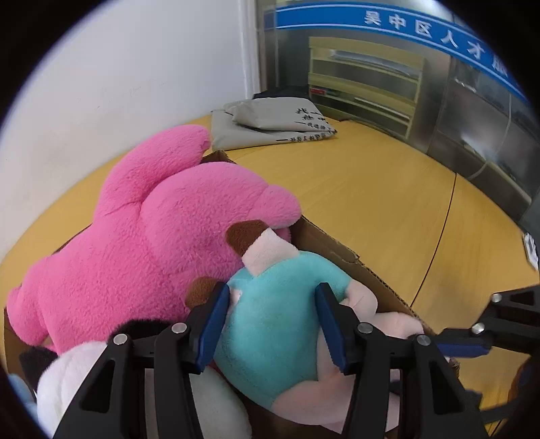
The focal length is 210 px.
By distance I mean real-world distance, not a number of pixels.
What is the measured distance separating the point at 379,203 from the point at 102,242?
349 millimetres

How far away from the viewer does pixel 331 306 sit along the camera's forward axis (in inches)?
3.35

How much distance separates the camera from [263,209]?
121 mm

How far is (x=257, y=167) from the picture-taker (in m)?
0.361

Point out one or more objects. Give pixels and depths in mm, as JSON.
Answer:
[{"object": "yellow wooden desk", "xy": [388, 203], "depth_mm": 295}, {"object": "folded grey bag", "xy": [270, 125], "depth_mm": 427}, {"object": "large pink plush", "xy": [135, 243], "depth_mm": 112}]

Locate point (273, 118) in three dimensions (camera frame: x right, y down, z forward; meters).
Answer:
(0.009, -0.280, 0.443)

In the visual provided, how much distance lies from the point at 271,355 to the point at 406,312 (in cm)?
9.1

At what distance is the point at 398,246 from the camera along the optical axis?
0.237 metres

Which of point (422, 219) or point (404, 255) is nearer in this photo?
point (404, 255)

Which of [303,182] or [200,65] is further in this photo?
[200,65]

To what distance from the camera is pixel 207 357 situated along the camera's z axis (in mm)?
68

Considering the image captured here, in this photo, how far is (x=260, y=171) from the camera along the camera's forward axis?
13.85 inches

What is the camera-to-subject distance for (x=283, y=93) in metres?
0.554

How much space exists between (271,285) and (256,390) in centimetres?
5.2

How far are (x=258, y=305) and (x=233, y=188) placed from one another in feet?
0.228

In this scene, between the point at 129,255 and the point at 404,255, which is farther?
the point at 404,255

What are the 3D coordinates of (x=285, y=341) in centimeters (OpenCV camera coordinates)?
(0.7, 4.7, 8.4)

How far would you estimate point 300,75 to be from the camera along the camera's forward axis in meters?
0.613
